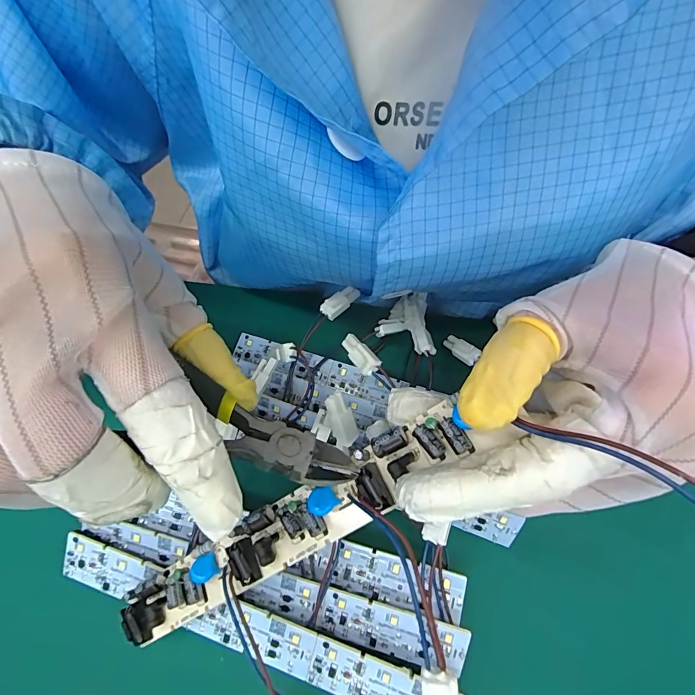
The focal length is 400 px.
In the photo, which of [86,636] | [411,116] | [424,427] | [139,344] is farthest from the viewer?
[86,636]

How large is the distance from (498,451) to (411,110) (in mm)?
139

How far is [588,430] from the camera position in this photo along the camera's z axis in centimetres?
11.2

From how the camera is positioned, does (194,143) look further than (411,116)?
Yes

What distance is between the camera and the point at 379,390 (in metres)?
0.236

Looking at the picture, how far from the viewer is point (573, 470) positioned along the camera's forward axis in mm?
111

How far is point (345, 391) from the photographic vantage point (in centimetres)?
24.0

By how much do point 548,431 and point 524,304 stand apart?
0.044 meters

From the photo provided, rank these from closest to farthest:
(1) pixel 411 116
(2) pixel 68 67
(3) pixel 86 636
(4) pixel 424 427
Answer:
(4) pixel 424 427 → (1) pixel 411 116 → (2) pixel 68 67 → (3) pixel 86 636

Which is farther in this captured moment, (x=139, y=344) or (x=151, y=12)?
(x=151, y=12)

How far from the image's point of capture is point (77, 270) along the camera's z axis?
101 mm

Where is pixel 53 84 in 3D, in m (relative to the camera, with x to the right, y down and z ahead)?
(-0.161, -0.145, 0.217)

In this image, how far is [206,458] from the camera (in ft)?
0.378

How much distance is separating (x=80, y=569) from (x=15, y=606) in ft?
1.120

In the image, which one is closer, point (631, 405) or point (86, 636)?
point (631, 405)

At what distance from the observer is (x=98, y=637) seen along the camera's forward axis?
446mm

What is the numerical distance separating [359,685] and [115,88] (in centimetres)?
34.4

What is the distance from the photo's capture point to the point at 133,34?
0.653 ft

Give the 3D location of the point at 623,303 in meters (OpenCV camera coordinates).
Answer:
(0.094, -0.015, 0.135)

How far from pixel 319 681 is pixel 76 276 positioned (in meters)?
0.186

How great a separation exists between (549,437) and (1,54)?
30.7 centimetres

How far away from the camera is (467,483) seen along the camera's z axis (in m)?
0.117

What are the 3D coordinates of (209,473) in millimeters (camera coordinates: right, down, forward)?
(-40, 37, 116)
